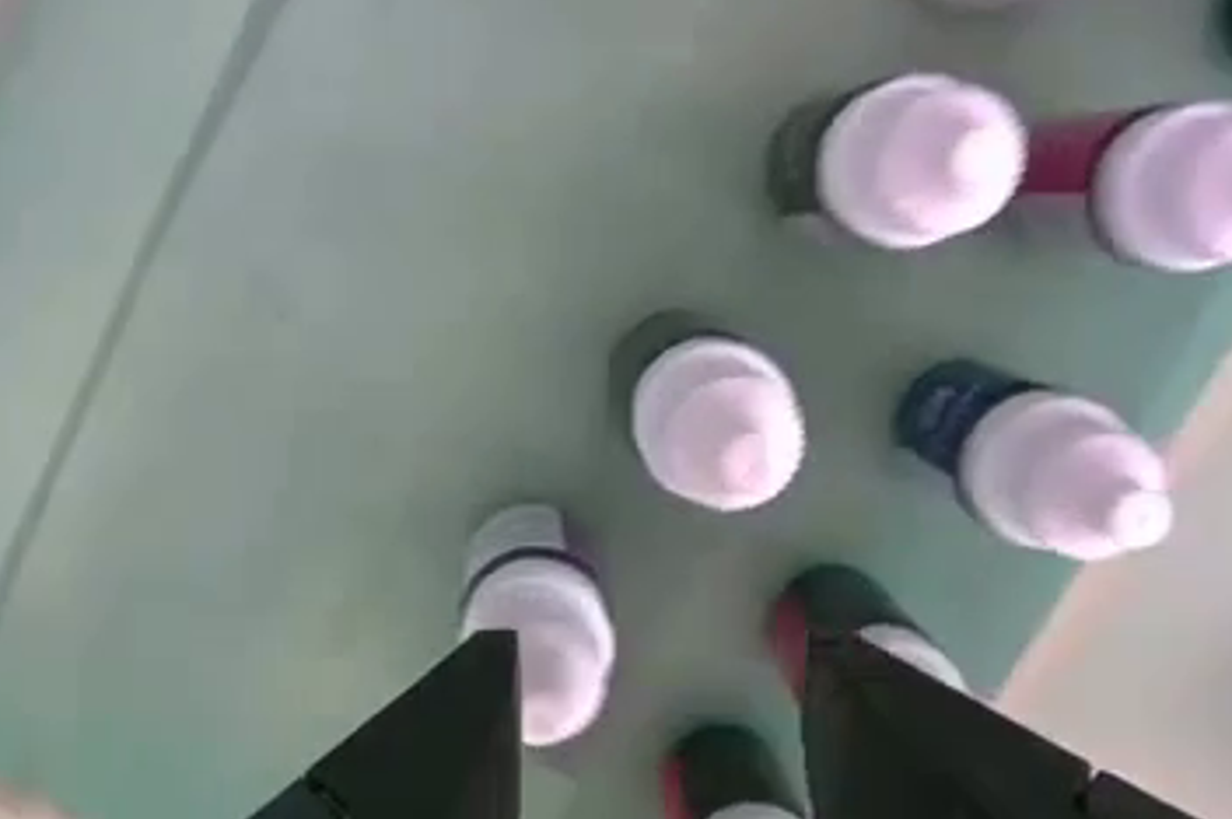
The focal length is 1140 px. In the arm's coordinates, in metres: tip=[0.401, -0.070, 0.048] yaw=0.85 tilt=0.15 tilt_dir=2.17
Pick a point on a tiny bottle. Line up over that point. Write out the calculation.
Tiny bottle: at (897, 155)
Where the gripper would land: (633, 546)
Error right in the picture ≈ 0.022 m
Error up in the picture ≈ 0.050 m
Picture right, in the arm's axes = (cos(yaw), sin(yaw)) = (cos(0.85), sin(0.85)) = (0.660, 0.751)
Picture up, in the arm's axes = (-sin(yaw), cos(yaw)) = (-0.751, 0.660)
Move = error right × picture right + error up × picture up = 0.022 × (0.660, 0.751) + 0.050 × (-0.751, 0.660) = (-0.023, 0.050) m
New position = tip + move = (0.401, -0.070) + (-0.023, 0.050) = (0.378, -0.020) m
Distance to move = √((-0.023)² + 0.050²) = 0.055 m
Lined up before the move (within 0.02 m)? 0.055 ≥ 0.02, so no
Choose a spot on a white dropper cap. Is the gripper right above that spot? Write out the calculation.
White dropper cap: at (715, 404)
Where the gripper would land: (633, 546)
Error right in the picture ≈ 0.004 m
Error up in the picture ≈ 0.025 m
Picture right, in the arm's axes = (cos(yaw), sin(yaw)) = (cos(0.85), sin(0.85)) = (0.660, 0.751)
Picture up, in the arm's axes = (-sin(yaw), cos(yaw)) = (-0.751, 0.660)
Move = error right × picture right + error up × picture up = 0.004 × (0.660, 0.751) + 0.025 × (-0.751, 0.660) = (-0.016, 0.020) m
New position = tip + move = (0.401, -0.070) + (-0.016, 0.020) = (0.385, -0.050) m
Distance to move = √((-0.016)² + 0.020²) = 0.026 m
Lined up (within 0.02 m)? 0.026 ≥ 0.02, so no
